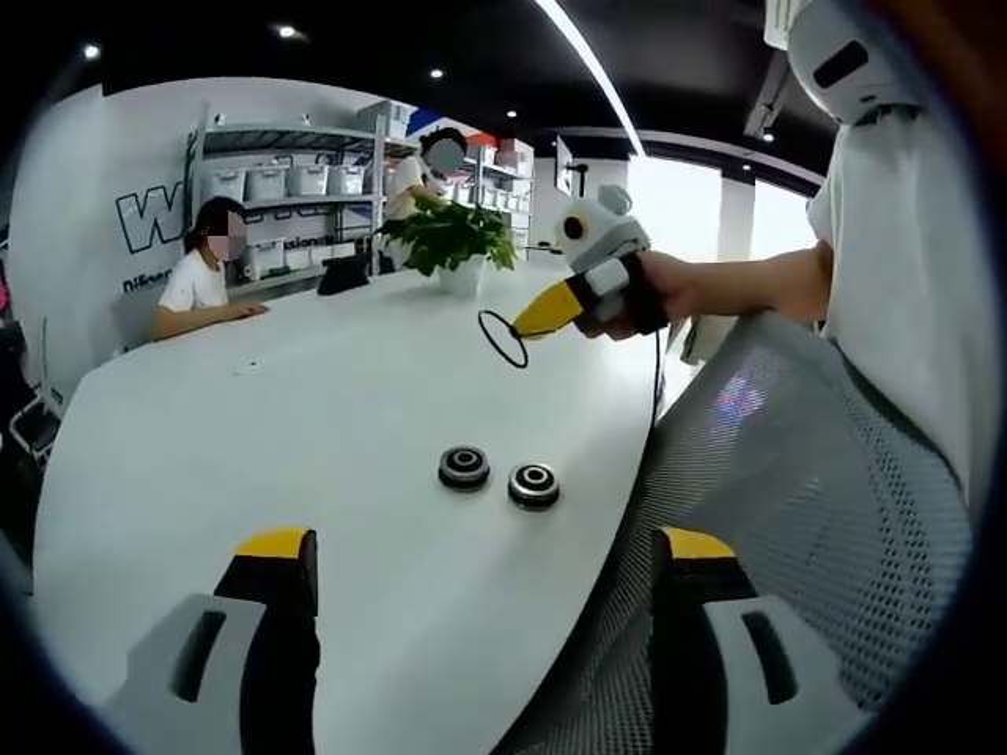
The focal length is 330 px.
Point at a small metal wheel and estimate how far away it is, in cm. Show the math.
Location: (463, 471)
Edge pixels: (439, 469), (490, 469)
Size in pixels = 490 - 439 = 51 px
Real size: about 4.2 cm
Depth = focal length * real size / size in pixels = 330 * 4.2 / 51 = 27.2 cm
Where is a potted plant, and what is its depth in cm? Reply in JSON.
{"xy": [452, 236], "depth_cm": 86.2}
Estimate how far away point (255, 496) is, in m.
0.229
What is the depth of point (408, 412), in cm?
37.5
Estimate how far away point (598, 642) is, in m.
0.156
